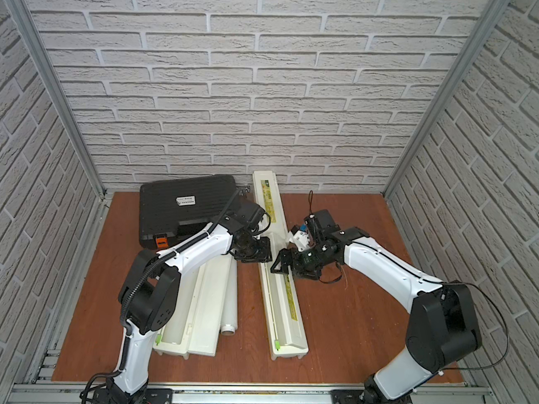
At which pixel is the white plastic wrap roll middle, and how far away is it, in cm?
(230, 322), 84.8 cm
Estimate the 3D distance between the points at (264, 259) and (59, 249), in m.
0.67
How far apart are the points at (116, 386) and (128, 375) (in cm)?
6.1
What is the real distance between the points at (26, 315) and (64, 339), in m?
0.12
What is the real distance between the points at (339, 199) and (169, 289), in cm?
92.8
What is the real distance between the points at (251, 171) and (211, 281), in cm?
49.1
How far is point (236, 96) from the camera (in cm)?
96.6
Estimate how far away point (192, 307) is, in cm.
84.5
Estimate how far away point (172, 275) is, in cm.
52.4
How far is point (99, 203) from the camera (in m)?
1.25
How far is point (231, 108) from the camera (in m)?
1.00
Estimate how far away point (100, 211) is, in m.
1.20
